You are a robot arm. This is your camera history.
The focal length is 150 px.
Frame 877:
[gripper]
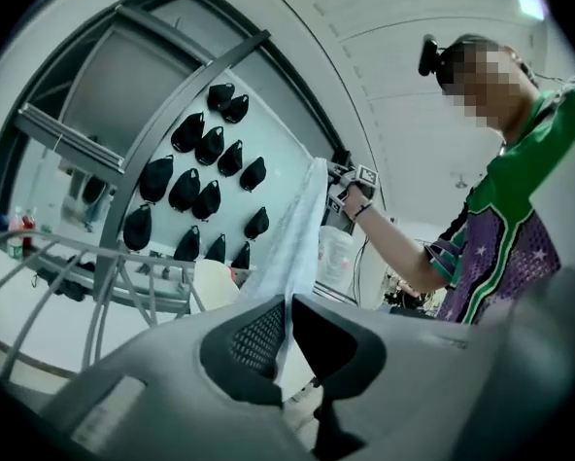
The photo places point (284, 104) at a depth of 1138 millimetres.
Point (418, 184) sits 2111 millimetres from the camera.
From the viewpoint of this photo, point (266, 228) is 1113 millimetres away.
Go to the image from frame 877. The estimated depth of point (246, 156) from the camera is 971 millimetres.
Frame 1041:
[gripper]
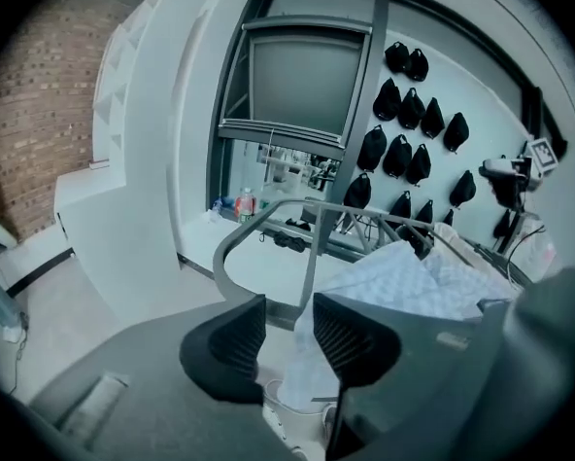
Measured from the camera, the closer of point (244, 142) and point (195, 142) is point (195, 142).
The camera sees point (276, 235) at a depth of 1051 millimetres.
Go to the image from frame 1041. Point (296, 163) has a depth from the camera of 1036 millimetres.
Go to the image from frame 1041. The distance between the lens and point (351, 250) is 1071 millimetres.
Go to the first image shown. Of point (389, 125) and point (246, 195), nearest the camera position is point (246, 195).
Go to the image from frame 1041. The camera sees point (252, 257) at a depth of 935 millimetres.
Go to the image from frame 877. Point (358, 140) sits 1591 millimetres from the camera.
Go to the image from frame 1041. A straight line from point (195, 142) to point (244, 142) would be 424 millimetres long.
